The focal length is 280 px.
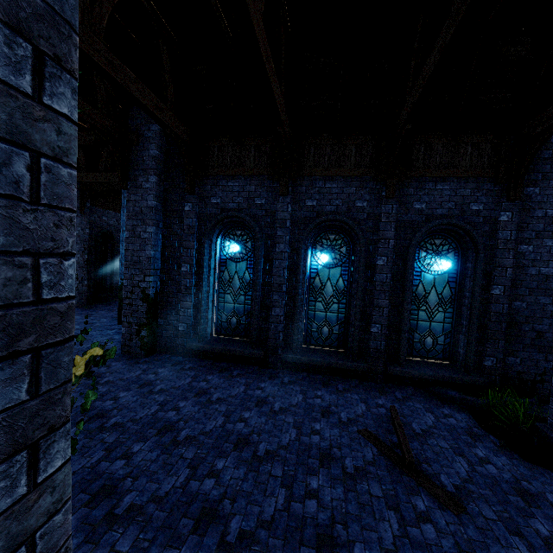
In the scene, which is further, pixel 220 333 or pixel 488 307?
pixel 220 333

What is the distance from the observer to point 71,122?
1.23 metres

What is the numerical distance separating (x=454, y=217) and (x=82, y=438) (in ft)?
32.1

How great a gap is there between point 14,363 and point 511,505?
6087 mm

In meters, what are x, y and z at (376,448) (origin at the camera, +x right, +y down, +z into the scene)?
(1.84, 3.17, 5.11)

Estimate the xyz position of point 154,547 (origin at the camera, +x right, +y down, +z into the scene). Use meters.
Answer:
(-1.38, 3.07, 3.13)

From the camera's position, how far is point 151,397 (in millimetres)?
6422

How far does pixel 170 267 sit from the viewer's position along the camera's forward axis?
29.8 feet

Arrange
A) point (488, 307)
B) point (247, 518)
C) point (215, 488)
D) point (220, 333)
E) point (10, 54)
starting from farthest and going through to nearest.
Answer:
point (220, 333)
point (488, 307)
point (215, 488)
point (247, 518)
point (10, 54)

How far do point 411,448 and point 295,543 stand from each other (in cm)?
300

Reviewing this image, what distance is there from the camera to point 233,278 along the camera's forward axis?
30.0ft

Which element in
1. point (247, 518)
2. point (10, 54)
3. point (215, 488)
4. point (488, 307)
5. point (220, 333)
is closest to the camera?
point (10, 54)

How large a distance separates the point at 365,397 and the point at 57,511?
22.7 ft

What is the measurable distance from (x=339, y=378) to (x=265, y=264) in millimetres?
4031

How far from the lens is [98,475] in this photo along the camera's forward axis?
13.4ft

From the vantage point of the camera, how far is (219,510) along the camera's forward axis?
143 inches

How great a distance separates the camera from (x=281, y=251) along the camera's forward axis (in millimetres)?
8352

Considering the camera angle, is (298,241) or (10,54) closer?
(10,54)

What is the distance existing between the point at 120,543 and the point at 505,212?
1000 cm

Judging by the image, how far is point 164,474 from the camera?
164 inches

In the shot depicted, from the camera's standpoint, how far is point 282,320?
8430 mm

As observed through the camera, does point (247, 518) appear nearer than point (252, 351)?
Yes

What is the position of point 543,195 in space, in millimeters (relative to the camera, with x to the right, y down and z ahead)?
(6903, -2092, 7160)
